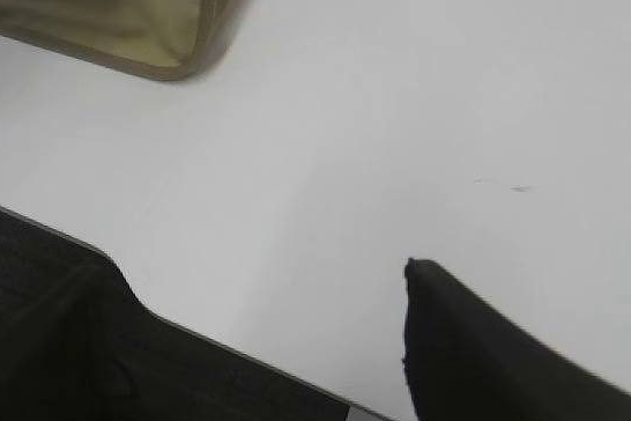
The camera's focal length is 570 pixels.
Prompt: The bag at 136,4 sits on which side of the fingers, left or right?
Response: left

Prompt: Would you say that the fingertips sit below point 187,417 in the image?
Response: no

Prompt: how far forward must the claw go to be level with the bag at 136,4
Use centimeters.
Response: approximately 30.9 cm

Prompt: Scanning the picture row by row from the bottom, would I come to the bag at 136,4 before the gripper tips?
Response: no

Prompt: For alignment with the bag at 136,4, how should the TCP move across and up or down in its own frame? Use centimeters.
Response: left: 7.7 cm; up: 2.8 cm

